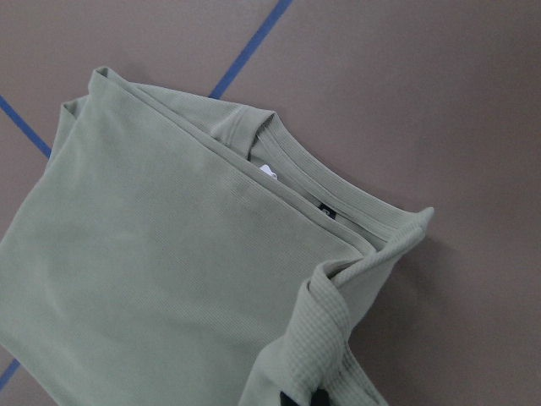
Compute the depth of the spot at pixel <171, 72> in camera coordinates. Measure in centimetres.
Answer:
About 36.8 centimetres.
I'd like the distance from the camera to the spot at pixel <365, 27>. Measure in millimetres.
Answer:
The spot at pixel <365, 27> sits about 319 millimetres away.
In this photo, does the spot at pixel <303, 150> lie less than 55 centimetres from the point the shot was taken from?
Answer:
yes
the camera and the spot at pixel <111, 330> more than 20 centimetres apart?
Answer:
yes
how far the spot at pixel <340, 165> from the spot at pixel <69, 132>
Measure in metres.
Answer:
They're about 0.279 metres apart.
